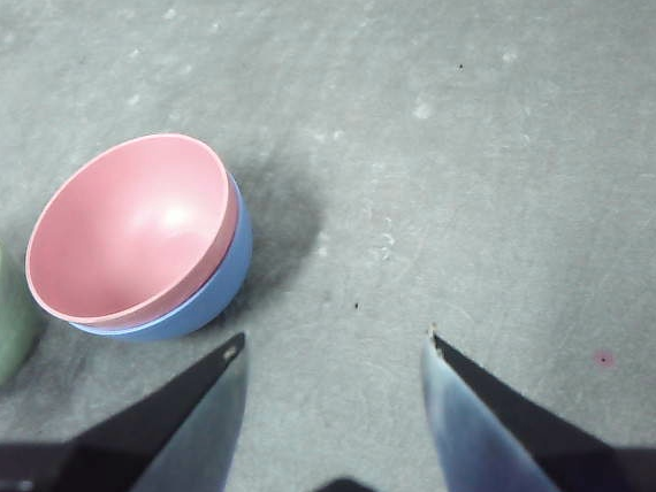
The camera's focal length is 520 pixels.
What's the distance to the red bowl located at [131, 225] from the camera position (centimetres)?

Relative to the camera, the red bowl located at [131, 225] sits at a depth of 41.8 centimetres.

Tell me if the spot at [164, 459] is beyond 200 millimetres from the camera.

No.

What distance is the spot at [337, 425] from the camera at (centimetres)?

The spot at [337, 425] is at a depth of 33.5 centimetres.

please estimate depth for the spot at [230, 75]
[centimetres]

From the viewpoint of this photo, the spot at [230, 75] is 54.4 centimetres away.

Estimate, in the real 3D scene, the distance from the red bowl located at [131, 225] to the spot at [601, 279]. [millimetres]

Going straight from the red bowl located at [131, 225] to the spot at [601, 279] covers 344 millimetres.

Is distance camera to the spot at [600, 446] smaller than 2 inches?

No.

